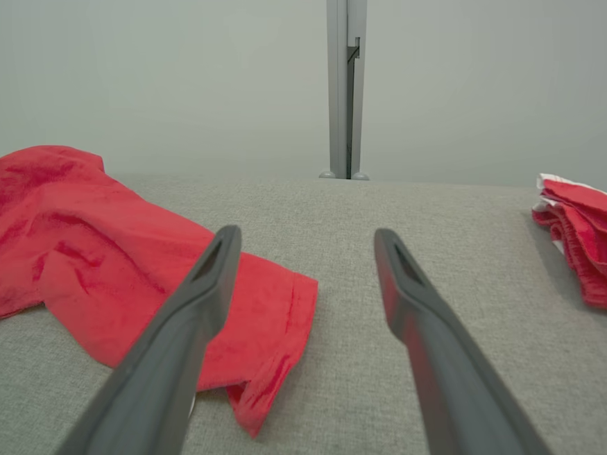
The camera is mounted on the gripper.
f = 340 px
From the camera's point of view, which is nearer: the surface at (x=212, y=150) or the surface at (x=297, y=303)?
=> surface at (x=297, y=303)
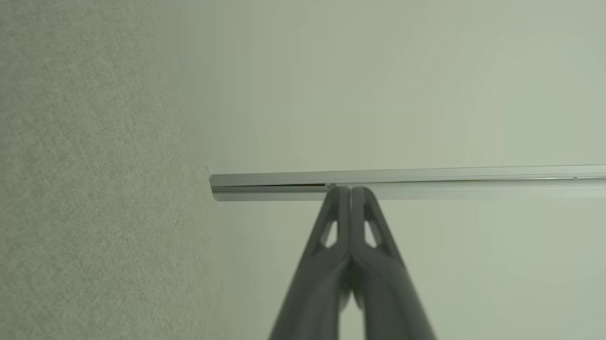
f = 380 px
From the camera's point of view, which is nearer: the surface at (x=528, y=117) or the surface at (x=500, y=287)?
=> surface at (x=528, y=117)
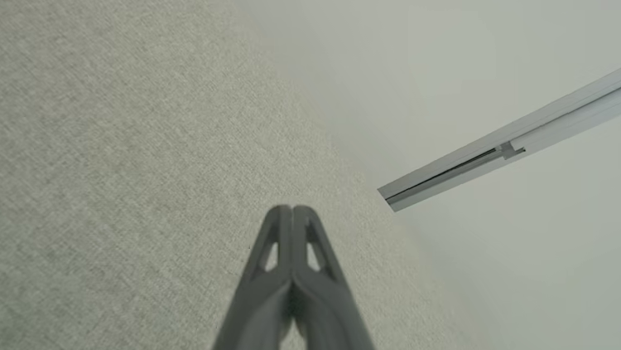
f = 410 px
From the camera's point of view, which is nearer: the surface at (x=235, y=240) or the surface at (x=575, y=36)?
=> surface at (x=235, y=240)
